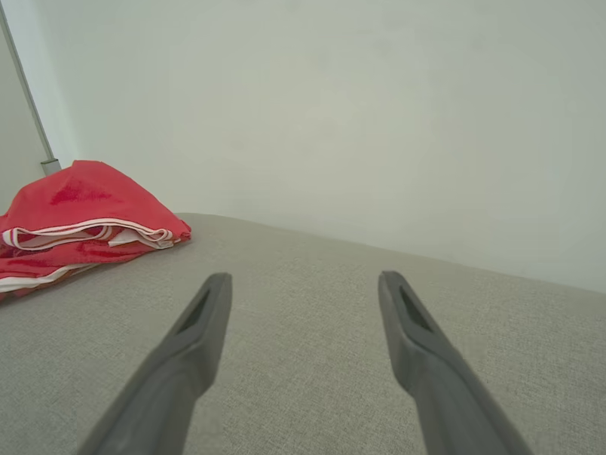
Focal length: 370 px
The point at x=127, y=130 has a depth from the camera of 87.6cm.
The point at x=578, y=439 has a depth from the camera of 19.6cm.
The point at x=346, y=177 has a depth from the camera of 60.7cm.
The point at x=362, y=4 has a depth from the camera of 50.4cm.
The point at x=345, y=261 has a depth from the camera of 41.4cm.
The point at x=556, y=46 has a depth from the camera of 40.1cm.
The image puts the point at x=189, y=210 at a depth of 86.0cm.
